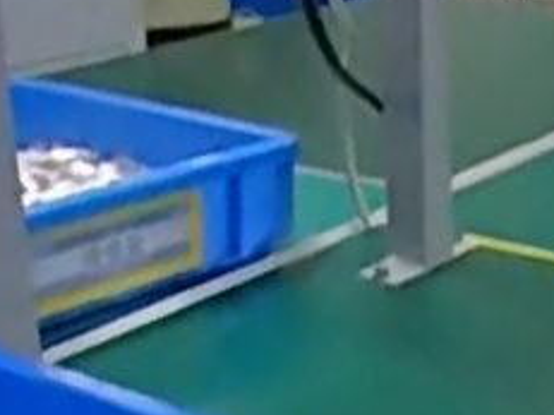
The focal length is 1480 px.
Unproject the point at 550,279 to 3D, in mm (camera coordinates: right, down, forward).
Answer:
(169, 45, 903)

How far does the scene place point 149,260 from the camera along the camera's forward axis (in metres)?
0.888

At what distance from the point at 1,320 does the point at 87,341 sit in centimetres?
5.0

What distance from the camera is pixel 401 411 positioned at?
808 mm

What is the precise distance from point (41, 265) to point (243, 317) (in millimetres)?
125

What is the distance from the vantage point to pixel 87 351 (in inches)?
30.81

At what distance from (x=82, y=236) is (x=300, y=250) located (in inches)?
6.88

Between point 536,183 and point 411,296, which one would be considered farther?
point 536,183

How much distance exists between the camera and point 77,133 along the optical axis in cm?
93.5

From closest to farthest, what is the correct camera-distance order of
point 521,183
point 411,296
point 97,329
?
point 97,329, point 411,296, point 521,183

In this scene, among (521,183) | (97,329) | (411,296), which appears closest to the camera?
(97,329)

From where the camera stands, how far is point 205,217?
896 mm

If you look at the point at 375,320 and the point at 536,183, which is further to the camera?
the point at 536,183

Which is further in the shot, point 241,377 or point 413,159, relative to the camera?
point 413,159

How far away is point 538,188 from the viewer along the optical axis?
108.5 centimetres

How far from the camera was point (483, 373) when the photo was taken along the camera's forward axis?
82.6 cm

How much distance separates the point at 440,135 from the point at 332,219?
10.5 centimetres

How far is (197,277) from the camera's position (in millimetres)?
874

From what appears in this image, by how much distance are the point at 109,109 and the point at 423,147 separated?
0.198 m

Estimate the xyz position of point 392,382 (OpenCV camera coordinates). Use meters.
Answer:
(0.064, 0.098, 0.825)

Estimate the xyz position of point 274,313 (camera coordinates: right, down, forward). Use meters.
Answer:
(-0.001, 0.061, 0.864)

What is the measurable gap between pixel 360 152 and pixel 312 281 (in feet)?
0.494

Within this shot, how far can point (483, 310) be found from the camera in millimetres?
876
